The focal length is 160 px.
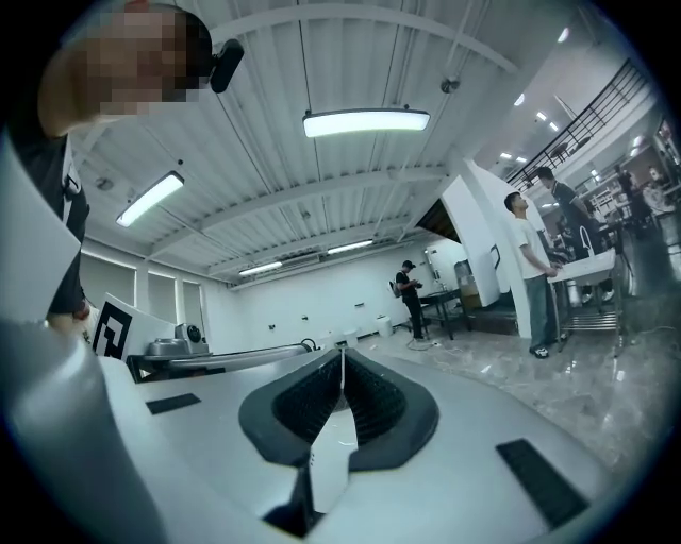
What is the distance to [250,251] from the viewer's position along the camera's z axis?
351.4 centimetres

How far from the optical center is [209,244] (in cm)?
267.0

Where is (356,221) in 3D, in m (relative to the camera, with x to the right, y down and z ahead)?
(0.355, -1.114, 3.603)

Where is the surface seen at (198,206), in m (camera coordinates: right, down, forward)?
(-2.012, -0.890, 1.730)

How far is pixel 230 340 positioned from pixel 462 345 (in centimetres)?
554.4

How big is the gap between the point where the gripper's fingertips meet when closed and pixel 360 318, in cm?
469.3

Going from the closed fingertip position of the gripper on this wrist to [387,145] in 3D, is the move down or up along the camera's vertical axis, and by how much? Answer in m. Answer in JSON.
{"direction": "up", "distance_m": 1.648}

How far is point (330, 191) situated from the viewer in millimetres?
2108

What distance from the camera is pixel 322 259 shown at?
4588mm

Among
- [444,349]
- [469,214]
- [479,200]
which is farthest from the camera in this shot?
[469,214]

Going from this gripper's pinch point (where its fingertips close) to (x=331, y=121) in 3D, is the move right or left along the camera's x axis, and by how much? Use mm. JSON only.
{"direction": "left", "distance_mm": 75}

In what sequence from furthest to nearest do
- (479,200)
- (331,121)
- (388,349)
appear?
(388,349)
(479,200)
(331,121)

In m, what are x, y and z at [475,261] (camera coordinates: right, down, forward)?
(2.373, -0.140, 2.377)

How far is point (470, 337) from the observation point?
2156mm

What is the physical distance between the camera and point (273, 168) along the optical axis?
1.66 m

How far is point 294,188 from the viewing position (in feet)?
6.75

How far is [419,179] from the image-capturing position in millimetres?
2200

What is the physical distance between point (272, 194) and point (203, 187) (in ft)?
3.02

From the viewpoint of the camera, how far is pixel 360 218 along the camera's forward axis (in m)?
3.50

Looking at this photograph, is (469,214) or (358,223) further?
(358,223)

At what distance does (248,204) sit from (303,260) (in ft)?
8.41

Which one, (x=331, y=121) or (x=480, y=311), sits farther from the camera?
(x=480, y=311)

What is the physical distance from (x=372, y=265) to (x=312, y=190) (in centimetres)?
311.4

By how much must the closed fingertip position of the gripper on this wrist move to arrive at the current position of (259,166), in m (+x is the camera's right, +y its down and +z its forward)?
(-0.950, -1.257, 1.451)

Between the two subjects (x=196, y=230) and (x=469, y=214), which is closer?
(x=196, y=230)

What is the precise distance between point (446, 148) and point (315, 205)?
7.578 ft

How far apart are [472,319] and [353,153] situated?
3285mm
